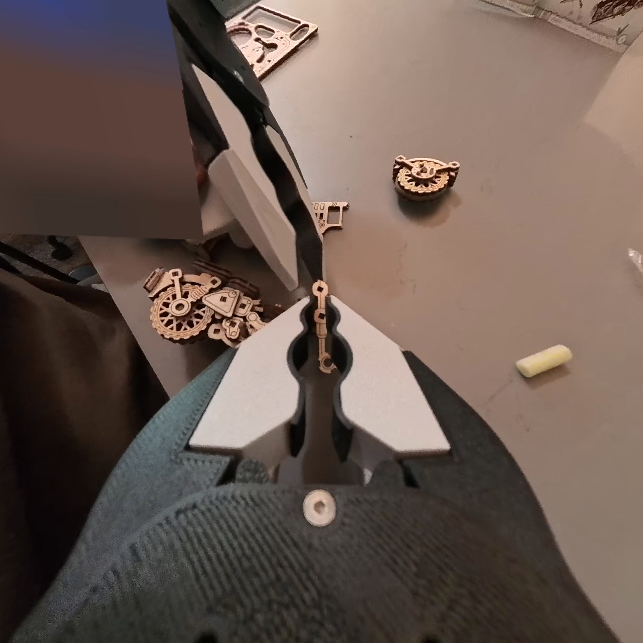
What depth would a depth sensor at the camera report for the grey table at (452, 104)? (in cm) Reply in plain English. Roughly 22.9 cm from the viewpoint.
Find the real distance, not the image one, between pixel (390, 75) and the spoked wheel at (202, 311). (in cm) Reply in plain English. roughly 27.5 cm
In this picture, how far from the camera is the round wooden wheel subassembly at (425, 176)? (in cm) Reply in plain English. It's about 18.2 cm away.
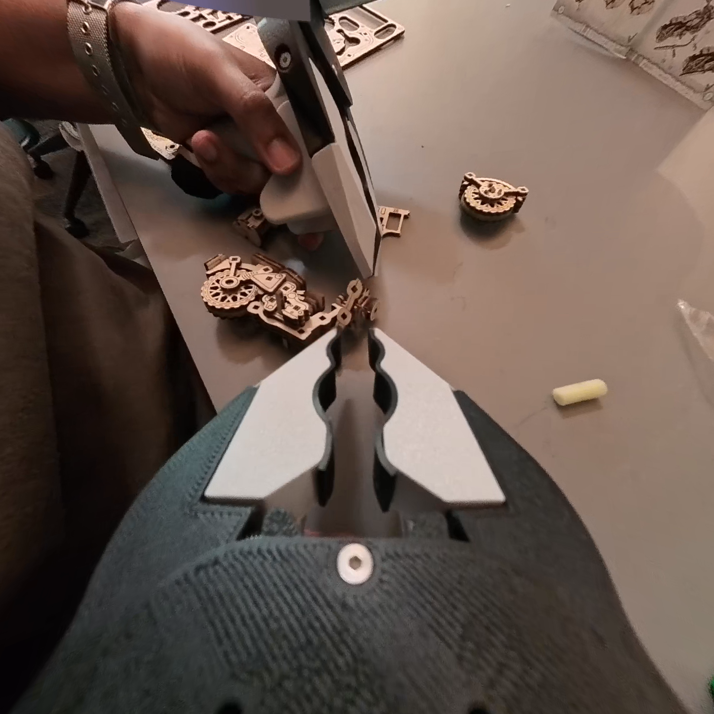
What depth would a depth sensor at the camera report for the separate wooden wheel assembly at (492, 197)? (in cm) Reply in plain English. Roughly 19.8 cm from the viewpoint.
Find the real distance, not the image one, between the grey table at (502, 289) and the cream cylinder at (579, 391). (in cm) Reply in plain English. roughly 7.5 cm
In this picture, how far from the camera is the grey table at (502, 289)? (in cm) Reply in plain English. It's about 19.7 cm away.
